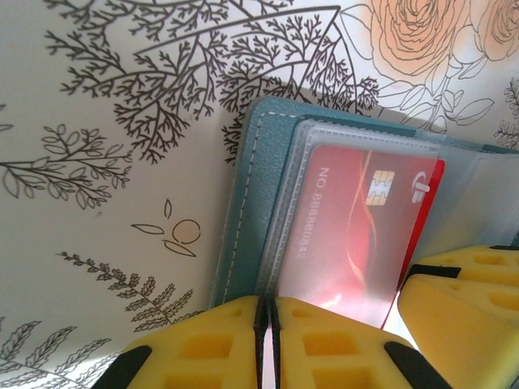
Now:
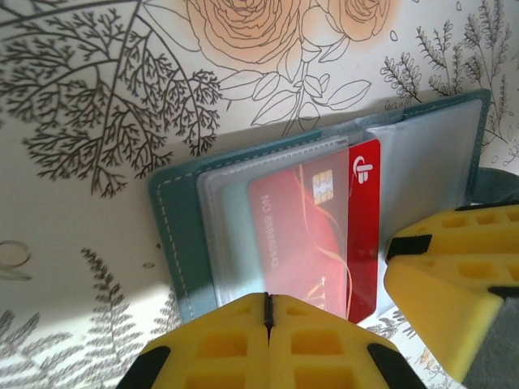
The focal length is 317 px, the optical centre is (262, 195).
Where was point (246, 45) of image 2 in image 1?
[406, 57]
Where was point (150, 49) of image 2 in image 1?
[335, 54]
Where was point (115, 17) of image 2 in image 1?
[317, 22]
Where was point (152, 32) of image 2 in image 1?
[341, 38]
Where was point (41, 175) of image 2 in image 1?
[227, 161]
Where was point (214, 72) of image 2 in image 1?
[377, 80]
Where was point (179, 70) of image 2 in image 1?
[352, 75]
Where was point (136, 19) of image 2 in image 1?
[332, 26]
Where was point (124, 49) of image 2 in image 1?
[316, 52]
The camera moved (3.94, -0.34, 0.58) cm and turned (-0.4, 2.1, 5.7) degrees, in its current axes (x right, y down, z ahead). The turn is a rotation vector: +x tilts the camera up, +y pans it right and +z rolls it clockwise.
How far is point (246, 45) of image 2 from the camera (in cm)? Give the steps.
Match in image 1: (406, 57)
Lens distortion: small
Without the rotation = (406, 57) rotated by (0.4, -2.1, -5.7) degrees = (378, 44)
Parallax in x = 378 - 246 = 132 px
Pixels from centre = 378 - 262 = 116 px
Depth = (focal length · move right - pixels from centre · move ahead) / parallax = (317 · 3.94 - 116 · 0.58) / 132 = (1248.98 - 67.28) / 132 = 1181.7 / 132 = 9.0 cm
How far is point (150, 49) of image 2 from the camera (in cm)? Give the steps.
Match in image 1: (335, 54)
Lens distortion: small
Without the rotation = (335, 54) rotated by (0.4, -2.1, -5.7) degrees = (309, 46)
Parallax in x = 309 - 150 = 159 px
Pixels from centre = 309 - 262 = 47 px
Depth = (focal length · move right - pixels from centre · move ahead) / parallax = (317 · 3.94 - 47 · 0.58) / 159 = (1248.98 - 27.26) / 159 = 1221.72 / 159 = 7.7 cm
